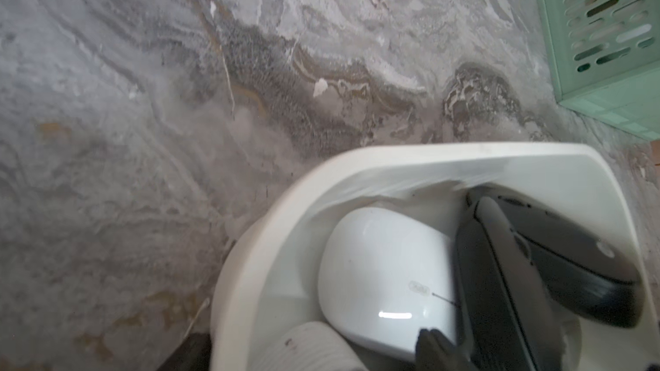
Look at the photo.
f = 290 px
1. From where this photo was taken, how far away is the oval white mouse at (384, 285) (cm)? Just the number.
11.9
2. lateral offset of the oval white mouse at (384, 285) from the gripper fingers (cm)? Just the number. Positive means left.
-2.8
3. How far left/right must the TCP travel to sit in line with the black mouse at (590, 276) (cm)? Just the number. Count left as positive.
-13.7
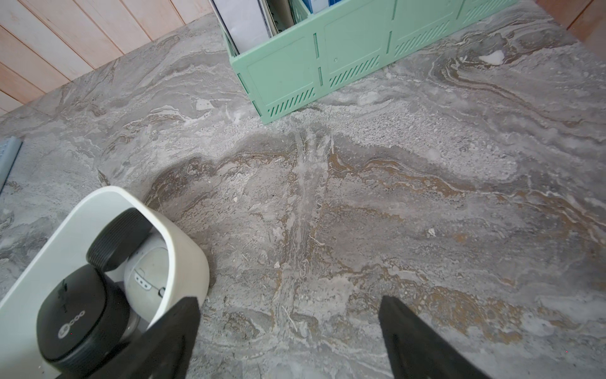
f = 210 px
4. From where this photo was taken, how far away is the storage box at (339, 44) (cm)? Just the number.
21.6
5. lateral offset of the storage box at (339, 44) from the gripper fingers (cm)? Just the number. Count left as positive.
-4.8
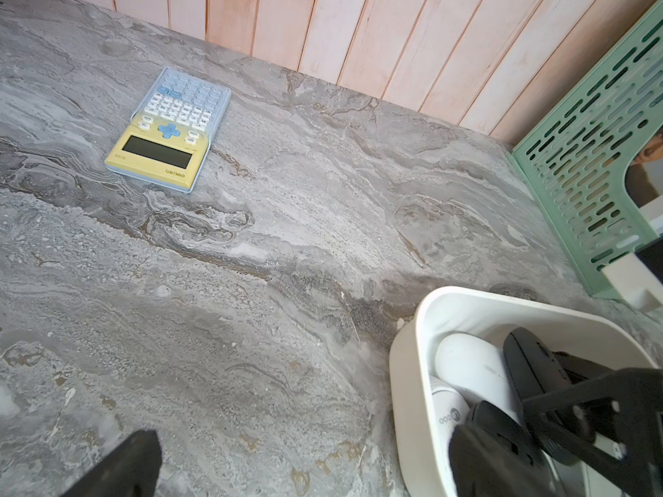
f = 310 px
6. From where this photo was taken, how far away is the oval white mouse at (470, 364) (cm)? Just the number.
26.2
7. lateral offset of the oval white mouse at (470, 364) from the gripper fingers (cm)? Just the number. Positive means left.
-14.1
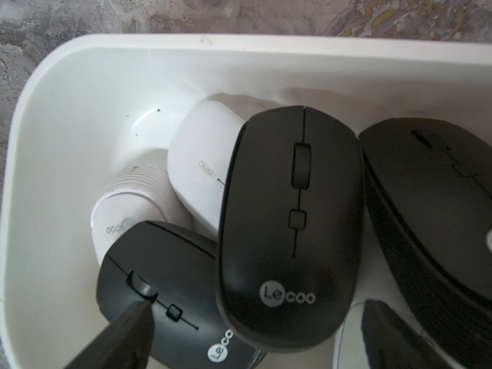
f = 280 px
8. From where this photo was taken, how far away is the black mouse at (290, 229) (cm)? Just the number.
10.0
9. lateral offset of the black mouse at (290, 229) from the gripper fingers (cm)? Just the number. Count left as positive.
-1.0
